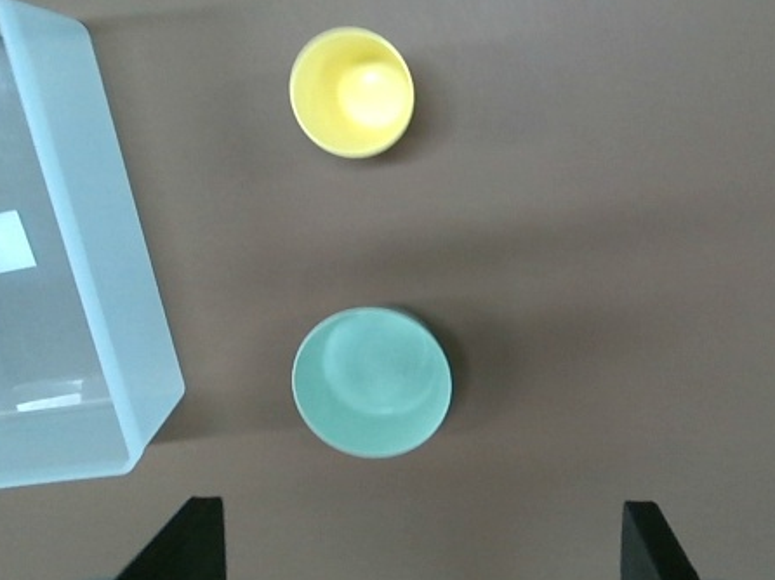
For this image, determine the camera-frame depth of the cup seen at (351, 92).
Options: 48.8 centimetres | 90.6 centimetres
48.8 centimetres
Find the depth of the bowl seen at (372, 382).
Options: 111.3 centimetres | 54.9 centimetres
54.9 centimetres
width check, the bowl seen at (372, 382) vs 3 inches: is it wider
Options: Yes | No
Yes
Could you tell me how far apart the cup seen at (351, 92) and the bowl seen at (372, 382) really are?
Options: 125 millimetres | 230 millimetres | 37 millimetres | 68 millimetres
230 millimetres
